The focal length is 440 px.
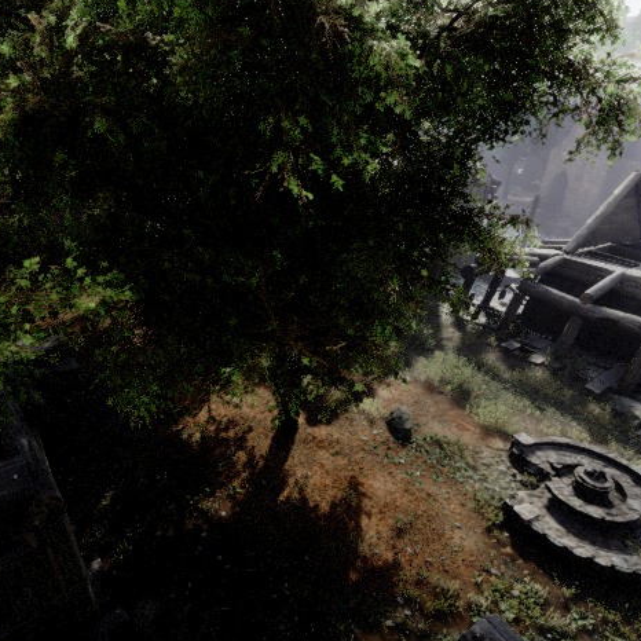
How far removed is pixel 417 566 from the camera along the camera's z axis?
8.10 meters

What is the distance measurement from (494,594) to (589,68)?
8.31 metres

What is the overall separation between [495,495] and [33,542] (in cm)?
923

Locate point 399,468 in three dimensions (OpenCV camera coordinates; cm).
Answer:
(193, 366, 1050)

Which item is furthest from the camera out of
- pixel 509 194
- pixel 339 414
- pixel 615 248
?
pixel 509 194

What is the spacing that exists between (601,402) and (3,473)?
16.1 m

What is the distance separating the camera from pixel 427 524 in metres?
9.03

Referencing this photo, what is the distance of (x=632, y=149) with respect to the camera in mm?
44444

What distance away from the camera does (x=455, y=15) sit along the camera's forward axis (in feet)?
16.2

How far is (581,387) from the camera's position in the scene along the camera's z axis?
1497 cm

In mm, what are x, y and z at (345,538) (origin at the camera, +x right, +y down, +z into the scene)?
(512, 4397, 8459)

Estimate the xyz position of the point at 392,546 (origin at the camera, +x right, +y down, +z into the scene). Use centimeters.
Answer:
(144, 453, 841)

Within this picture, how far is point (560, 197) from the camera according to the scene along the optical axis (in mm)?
50506

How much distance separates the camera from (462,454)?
11.3 meters

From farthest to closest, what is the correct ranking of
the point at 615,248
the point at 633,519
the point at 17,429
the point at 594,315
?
the point at 615,248
the point at 594,315
the point at 633,519
the point at 17,429

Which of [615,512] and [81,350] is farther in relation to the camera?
[81,350]

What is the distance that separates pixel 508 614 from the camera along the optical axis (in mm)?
7401

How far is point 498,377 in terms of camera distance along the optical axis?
50.6ft

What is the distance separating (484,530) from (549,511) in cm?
160

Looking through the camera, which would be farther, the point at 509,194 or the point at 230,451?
the point at 509,194

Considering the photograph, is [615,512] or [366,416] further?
[366,416]

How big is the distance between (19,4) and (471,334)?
16.6 meters

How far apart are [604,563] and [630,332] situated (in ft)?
28.5
